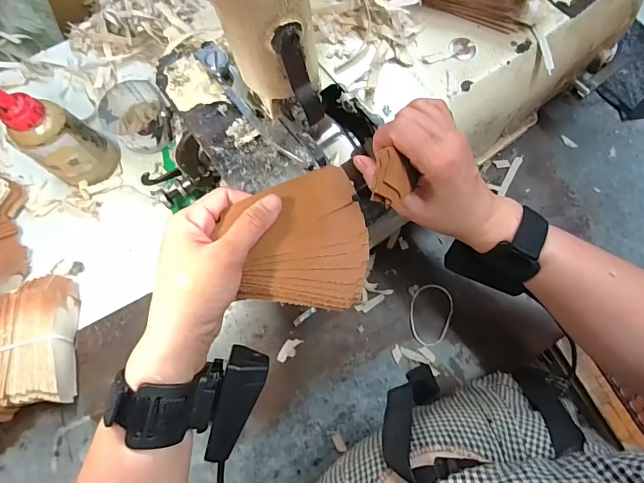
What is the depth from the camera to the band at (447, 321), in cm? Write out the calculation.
Opposite edges: (430, 283), (430, 346)
True size across the line of sight ≈ 6.6 cm
Size in the image = 346 - 283 = 63 px
Focal length ≈ 400 px
Distance = focal length * true size / size in the image = 400 * 6.6 / 63 = 41.9 cm
